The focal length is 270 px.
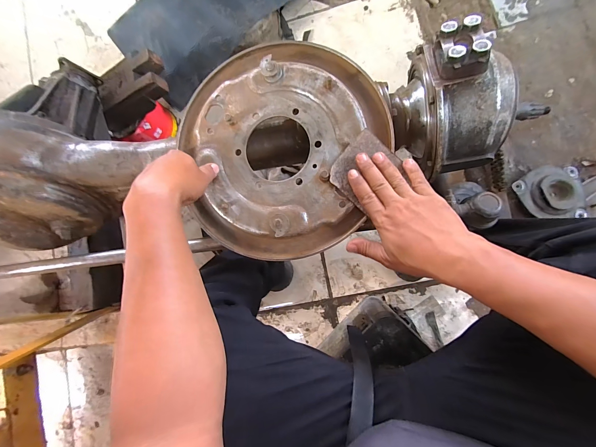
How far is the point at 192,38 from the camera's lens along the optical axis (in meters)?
0.673

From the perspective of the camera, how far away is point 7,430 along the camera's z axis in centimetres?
58.9

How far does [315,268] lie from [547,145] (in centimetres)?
63.8

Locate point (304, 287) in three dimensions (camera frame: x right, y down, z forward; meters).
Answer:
(0.018, 0.172, 0.718)

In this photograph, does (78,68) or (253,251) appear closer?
(253,251)

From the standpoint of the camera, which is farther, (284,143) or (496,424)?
(284,143)

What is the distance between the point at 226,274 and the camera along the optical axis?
463mm

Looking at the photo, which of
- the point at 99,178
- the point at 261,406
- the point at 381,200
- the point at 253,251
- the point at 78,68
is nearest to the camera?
the point at 261,406

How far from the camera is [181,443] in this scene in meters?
0.205

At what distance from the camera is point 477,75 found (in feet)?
1.040

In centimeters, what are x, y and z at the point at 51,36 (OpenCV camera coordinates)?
(-80.4, -60.9, 87.3)

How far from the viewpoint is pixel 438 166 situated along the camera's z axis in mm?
373

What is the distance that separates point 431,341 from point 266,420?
521 mm

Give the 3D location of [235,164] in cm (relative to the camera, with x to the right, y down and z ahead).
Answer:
(-8.9, -8.5, 38.3)

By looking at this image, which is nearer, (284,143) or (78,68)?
(284,143)

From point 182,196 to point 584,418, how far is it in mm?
463

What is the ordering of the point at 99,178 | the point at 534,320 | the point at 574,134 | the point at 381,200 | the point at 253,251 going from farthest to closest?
the point at 574,134 → the point at 99,178 → the point at 253,251 → the point at 381,200 → the point at 534,320

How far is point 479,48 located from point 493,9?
0.606 meters

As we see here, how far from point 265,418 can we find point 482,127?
433mm

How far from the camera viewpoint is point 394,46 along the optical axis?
72.1cm

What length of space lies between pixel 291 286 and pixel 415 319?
322mm

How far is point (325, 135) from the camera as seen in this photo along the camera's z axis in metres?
0.365

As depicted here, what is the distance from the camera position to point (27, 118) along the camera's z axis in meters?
0.413
